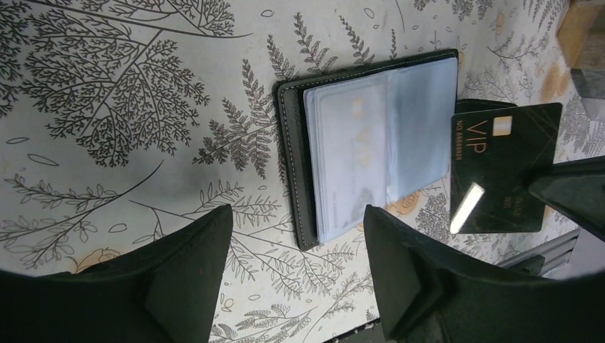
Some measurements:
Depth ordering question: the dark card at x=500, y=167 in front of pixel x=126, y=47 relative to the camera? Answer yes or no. no
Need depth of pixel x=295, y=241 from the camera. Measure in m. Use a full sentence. Measured from the camera, pixel x=295, y=241 is 0.195 m away.
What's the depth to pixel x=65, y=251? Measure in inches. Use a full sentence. Measured from the camera, pixel x=65, y=251 is 4.9 in away.
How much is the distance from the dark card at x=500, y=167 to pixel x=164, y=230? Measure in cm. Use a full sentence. The actual distance between the dark card at x=500, y=167 and pixel x=164, y=230 is close to 18.9 cm.
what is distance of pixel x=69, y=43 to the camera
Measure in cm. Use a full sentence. From the lens, pixel x=69, y=43 is about 10.8 cm away.
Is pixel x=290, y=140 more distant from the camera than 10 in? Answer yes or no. no
